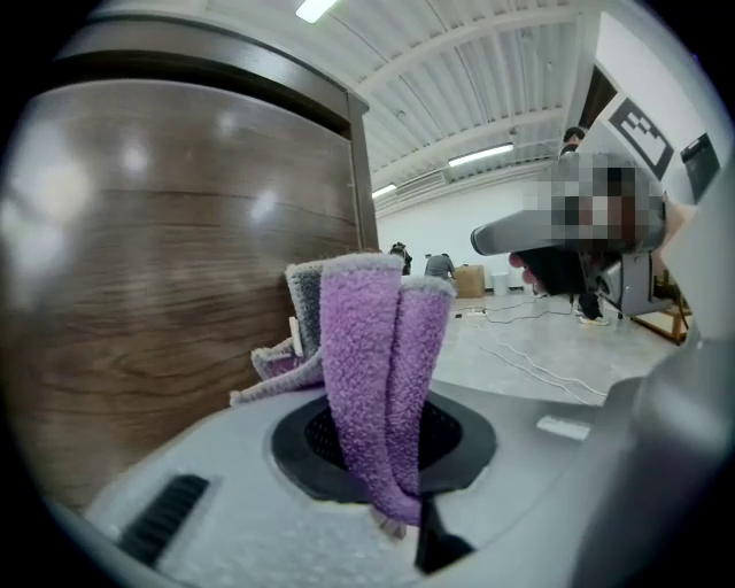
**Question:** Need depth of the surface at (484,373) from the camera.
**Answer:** 0.79 meters

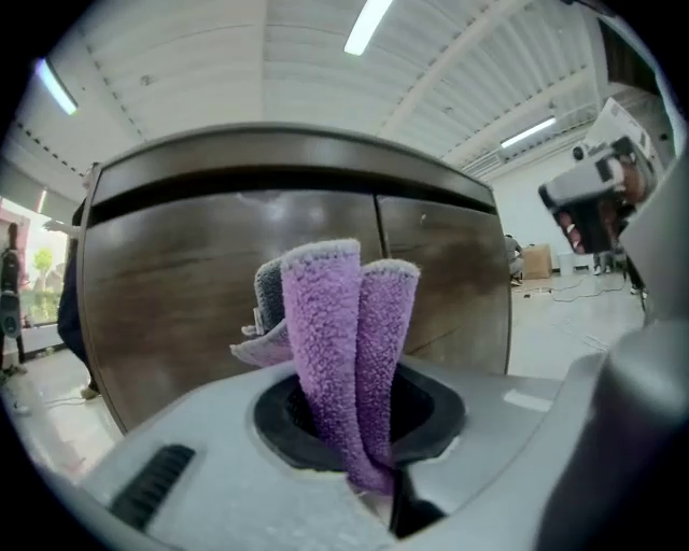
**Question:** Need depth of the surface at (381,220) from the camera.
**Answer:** 0.19 meters

